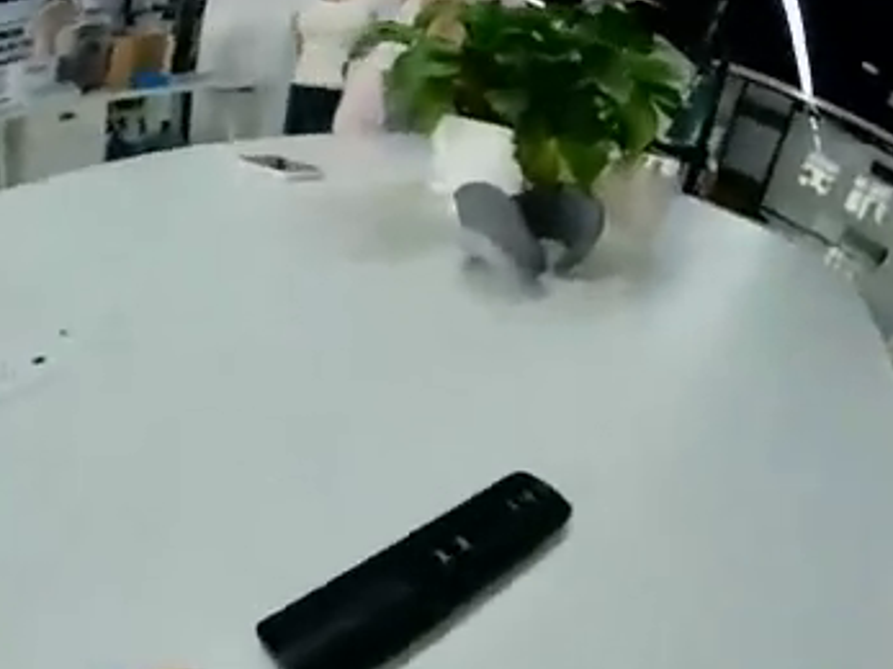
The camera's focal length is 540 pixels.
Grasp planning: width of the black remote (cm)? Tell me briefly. The black remote: about 3.6 cm.
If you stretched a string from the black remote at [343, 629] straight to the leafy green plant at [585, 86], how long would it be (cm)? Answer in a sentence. I'd say 52.1 cm.
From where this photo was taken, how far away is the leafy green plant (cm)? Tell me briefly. Looks like 46.5 cm.
